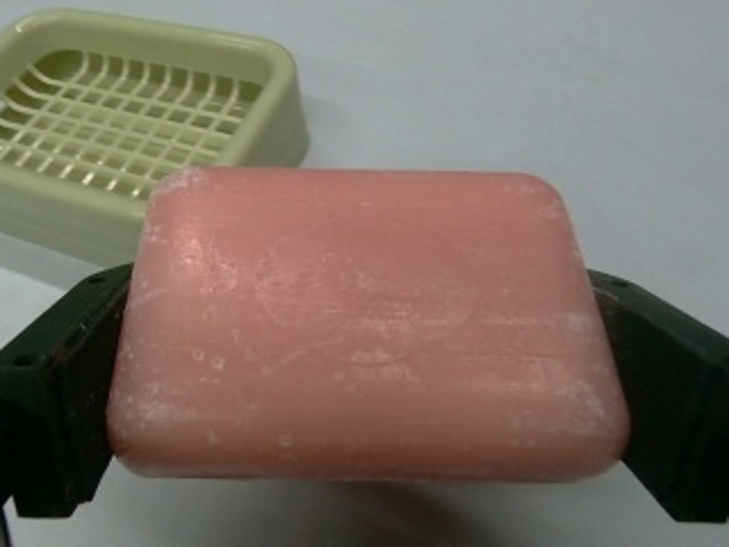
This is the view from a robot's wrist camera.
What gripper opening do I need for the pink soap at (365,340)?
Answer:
around 4.8 centimeters
